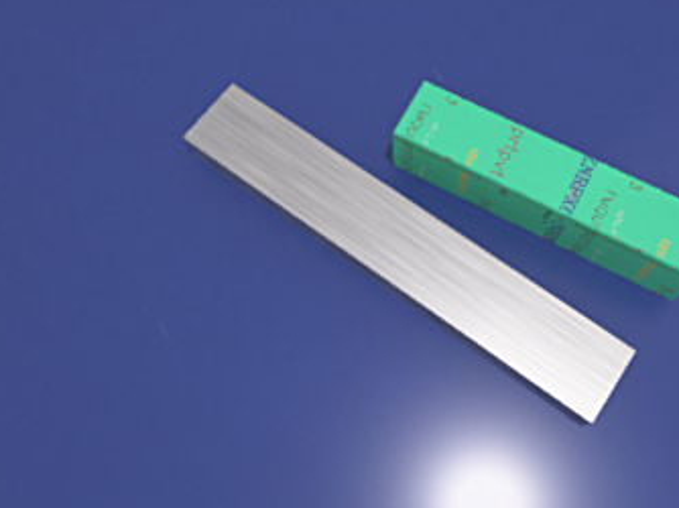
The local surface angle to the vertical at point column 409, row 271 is 90 deg.
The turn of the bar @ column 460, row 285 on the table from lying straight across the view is 37 deg.
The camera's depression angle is 72 deg.
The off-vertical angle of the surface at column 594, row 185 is 90 deg.
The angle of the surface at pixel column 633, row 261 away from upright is 0 deg.
